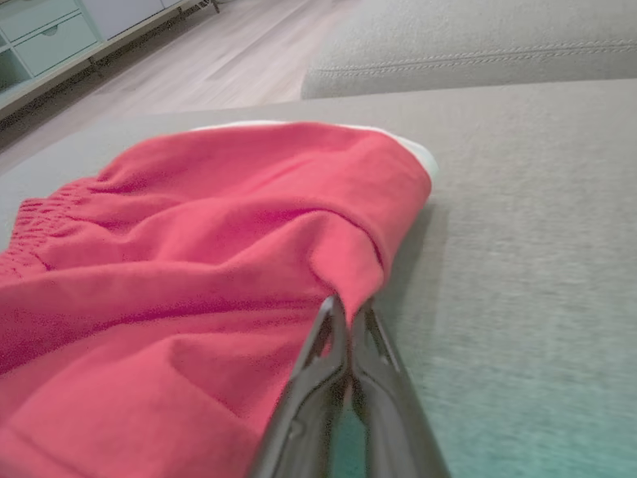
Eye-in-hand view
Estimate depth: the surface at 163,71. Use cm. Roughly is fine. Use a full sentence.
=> The surface at 163,71 lies at roughly 205 centimetres from the camera.
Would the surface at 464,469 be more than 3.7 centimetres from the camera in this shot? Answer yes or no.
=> yes
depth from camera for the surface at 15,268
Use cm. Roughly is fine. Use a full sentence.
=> The distance from the camera to the surface at 15,268 is 14 centimetres.
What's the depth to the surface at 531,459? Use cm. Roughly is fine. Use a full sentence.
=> Relative to the camera, the surface at 531,459 sits at a depth of 9 centimetres.
